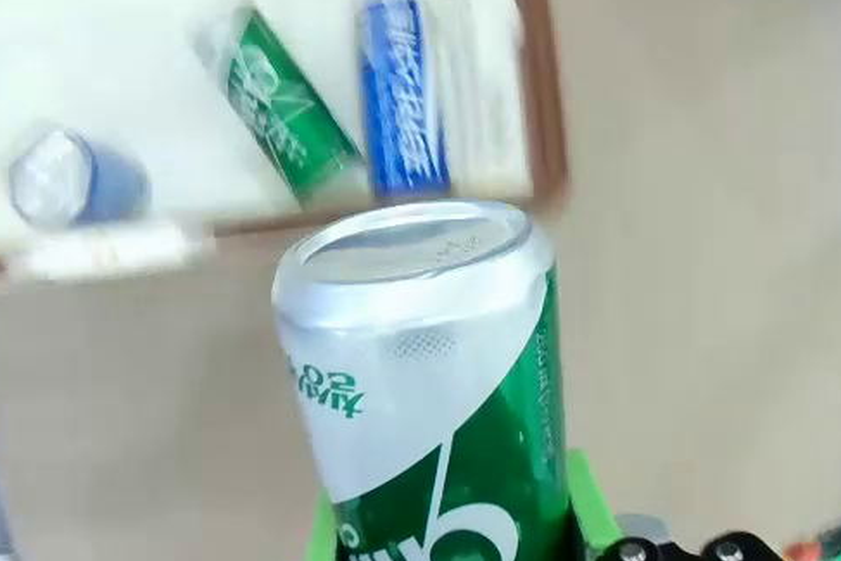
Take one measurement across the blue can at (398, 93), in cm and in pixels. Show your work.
True span ≈ 4.5 cm
Opposite edges: (361, 99), (431, 89)
Span in the image = √((431 - 361)² + (99 - 89)²) = 71 px
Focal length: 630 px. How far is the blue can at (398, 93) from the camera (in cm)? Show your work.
Depth = focal length × true span / span in the image = 630 × 4.5 / 71 = 39.9 cm
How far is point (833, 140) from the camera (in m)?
0.526
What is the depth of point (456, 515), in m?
0.114
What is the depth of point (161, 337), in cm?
40.6
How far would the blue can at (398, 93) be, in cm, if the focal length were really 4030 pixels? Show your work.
Depth = focal length × true span / span in the image = 4030 × 4.5 / 71 = 255.4 cm
